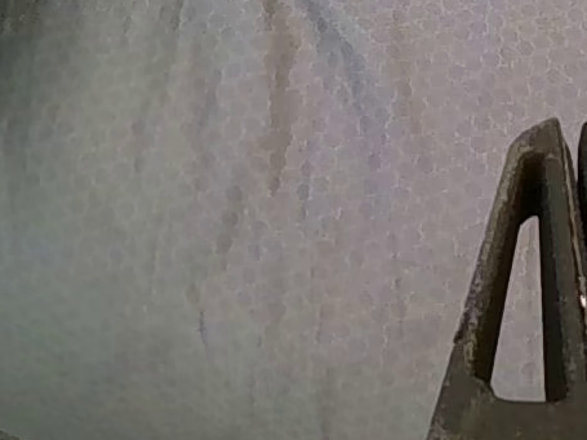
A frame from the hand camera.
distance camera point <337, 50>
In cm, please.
33.9 cm
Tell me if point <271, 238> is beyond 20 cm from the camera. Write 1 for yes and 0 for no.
1
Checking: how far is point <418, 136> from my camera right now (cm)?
32.2 cm
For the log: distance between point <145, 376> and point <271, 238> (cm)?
7.2 cm
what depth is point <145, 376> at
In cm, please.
34.3 cm
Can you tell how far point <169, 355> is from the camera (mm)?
339 mm
